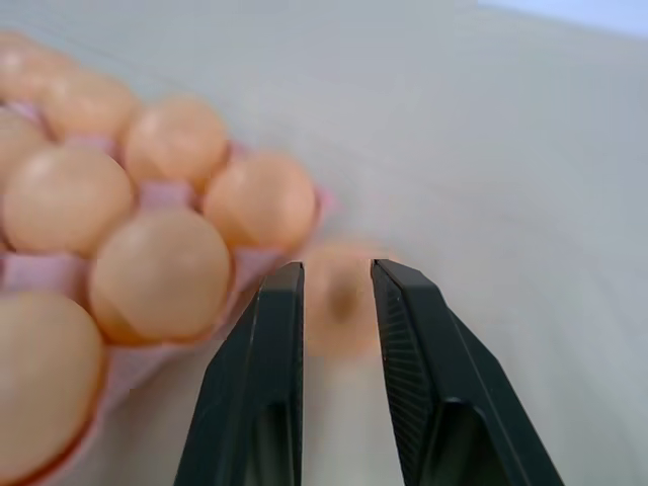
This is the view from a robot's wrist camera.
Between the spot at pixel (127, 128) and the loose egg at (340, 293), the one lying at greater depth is the spot at pixel (127, 128).
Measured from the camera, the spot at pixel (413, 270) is 8.7 centimeters away.
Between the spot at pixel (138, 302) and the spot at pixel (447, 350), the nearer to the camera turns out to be the spot at pixel (447, 350).
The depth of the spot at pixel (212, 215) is 13.3 centimeters.
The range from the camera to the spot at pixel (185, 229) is 11.1 centimeters.
